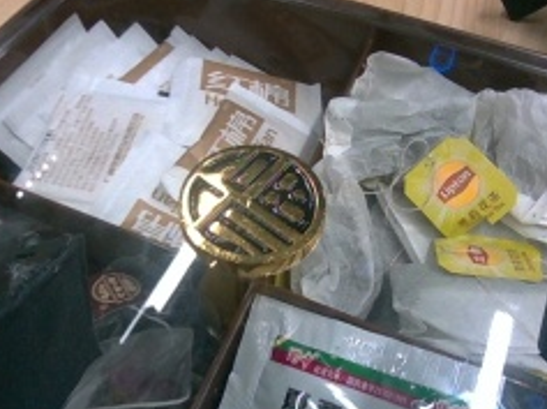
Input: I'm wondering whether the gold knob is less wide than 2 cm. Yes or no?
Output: No.
